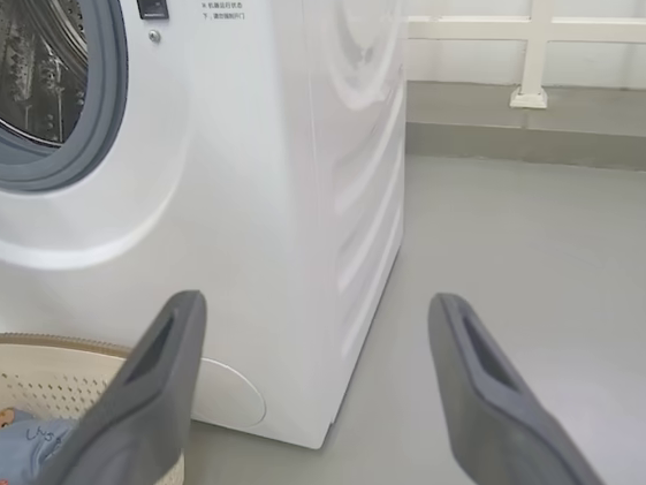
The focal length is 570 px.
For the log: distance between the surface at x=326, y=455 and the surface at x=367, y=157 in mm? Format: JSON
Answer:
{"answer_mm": 330}
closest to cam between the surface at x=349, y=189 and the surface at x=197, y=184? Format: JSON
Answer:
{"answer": "surface at x=197, y=184"}
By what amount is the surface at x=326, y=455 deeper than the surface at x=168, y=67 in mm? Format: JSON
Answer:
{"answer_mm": 198}
